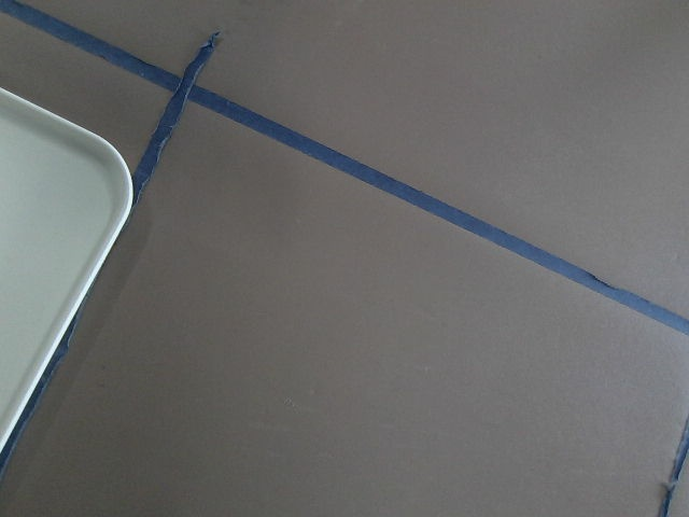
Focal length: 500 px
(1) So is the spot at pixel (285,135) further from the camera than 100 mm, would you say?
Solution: yes
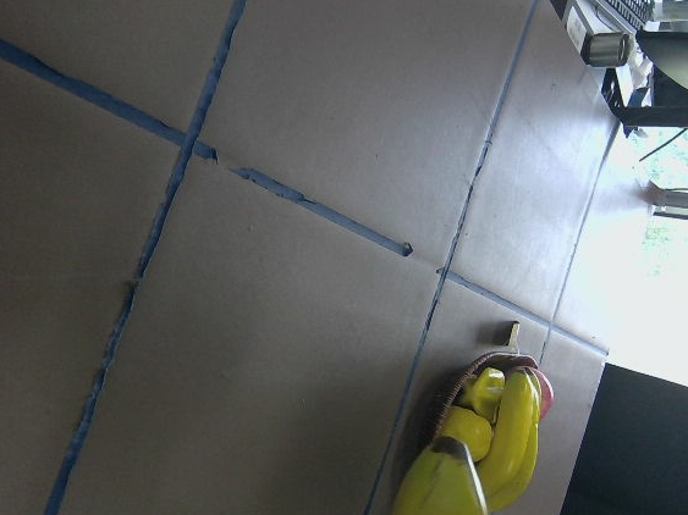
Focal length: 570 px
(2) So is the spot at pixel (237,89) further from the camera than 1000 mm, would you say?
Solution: no
